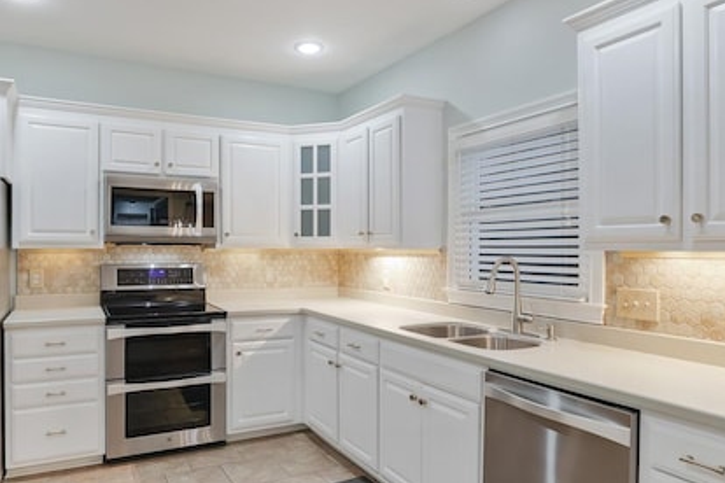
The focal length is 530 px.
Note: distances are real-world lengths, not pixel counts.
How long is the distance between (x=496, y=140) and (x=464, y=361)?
133 centimetres

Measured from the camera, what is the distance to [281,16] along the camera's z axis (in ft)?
10.1

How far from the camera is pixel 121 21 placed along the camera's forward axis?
10.0ft

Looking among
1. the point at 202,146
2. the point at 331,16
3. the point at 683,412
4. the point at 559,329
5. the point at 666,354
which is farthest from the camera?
the point at 202,146

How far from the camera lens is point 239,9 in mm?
2961

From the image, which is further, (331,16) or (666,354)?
(331,16)

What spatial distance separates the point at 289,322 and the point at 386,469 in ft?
4.11

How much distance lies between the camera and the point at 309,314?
358 cm

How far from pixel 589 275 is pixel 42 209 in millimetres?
3146

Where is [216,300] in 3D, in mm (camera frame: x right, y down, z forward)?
(-1145, 457, 3999)

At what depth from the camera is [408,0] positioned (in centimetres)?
292

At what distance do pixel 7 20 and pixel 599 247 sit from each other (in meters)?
3.40

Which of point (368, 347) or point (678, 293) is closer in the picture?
point (678, 293)

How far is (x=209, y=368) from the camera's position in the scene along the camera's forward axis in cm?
341

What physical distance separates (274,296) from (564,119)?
2.56 meters

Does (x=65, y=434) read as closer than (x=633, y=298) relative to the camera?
No

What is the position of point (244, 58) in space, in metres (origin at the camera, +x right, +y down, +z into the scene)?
(-0.86, -1.31, 3.73)

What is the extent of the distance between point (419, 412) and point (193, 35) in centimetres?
263

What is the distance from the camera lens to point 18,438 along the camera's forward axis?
284 cm

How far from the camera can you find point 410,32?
334cm

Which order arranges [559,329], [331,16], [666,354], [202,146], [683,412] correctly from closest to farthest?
[683,412] < [666,354] < [559,329] < [331,16] < [202,146]

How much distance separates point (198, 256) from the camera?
13.0 ft

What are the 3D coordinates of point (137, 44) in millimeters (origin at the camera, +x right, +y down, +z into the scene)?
(-1504, -1307, 3417)
